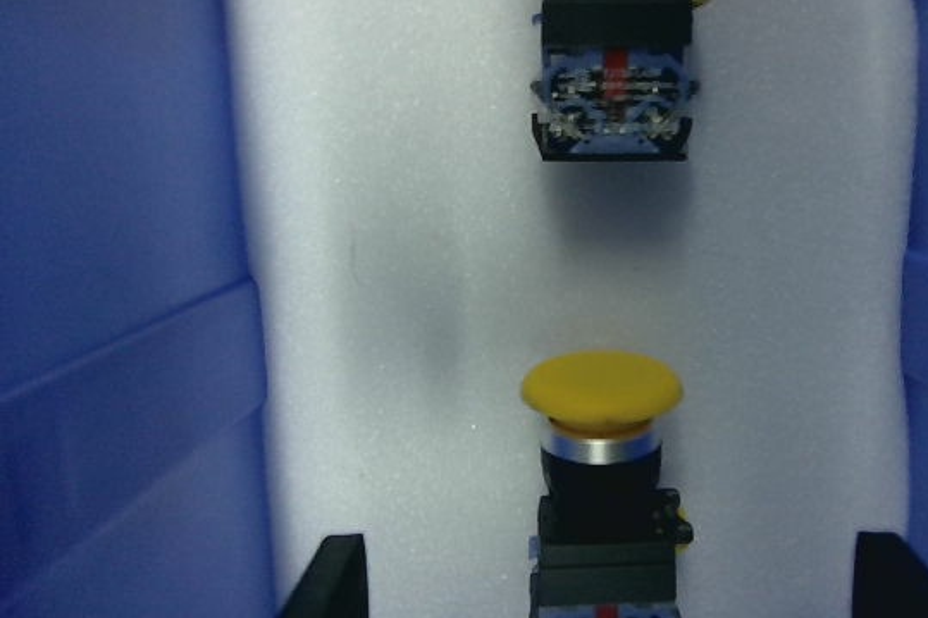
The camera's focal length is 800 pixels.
How far must you still advance to be level with the yellow-capped button at pixel (x=603, y=393) in mm?
33 mm
If I want the fingers aimed exactly at the yellow-capped button at pixel (x=603, y=393), how do I shift them without going forward in mm?
1 mm left; 23 mm up
